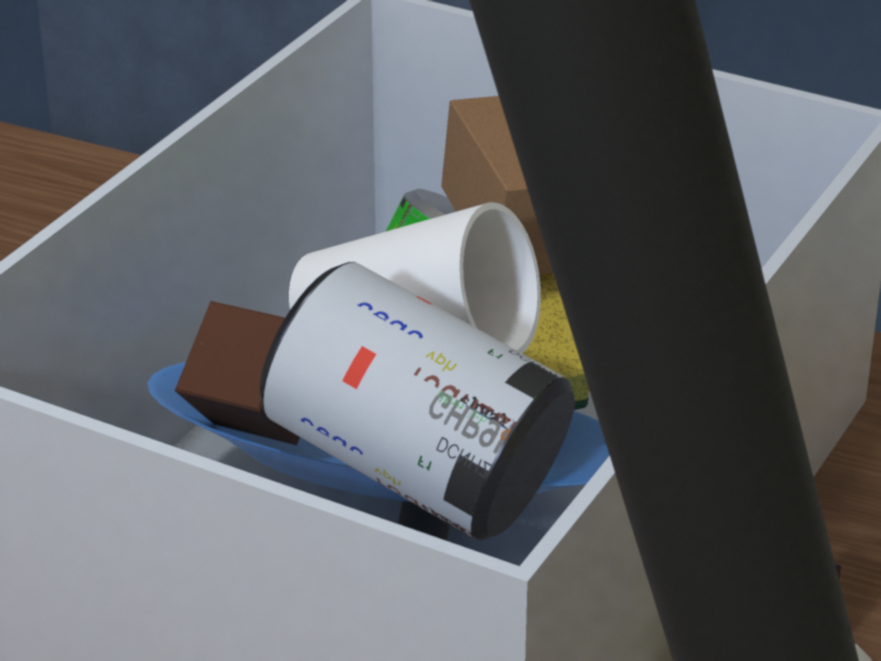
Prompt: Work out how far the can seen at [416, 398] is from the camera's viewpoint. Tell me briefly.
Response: 909mm from the camera.

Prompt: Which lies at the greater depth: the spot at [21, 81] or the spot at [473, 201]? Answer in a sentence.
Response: I think the spot at [21, 81].

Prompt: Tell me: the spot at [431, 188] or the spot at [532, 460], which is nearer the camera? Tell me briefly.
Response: Looks like the spot at [532, 460].

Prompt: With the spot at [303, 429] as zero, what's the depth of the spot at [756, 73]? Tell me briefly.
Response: 2309mm, approximately.

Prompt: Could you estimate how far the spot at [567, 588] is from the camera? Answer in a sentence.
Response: It's 879mm away.

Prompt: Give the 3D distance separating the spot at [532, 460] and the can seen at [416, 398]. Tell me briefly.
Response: Just about 57mm.

